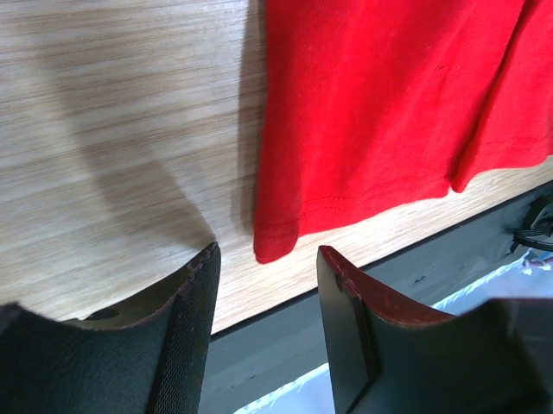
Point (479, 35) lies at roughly 5.5 inches from the camera.
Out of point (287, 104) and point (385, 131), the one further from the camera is point (385, 131).
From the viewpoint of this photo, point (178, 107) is 4.1 inches away.
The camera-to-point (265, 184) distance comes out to 5.1 inches.
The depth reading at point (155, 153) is 4.4 inches.
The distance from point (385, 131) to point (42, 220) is 5.1 inches.
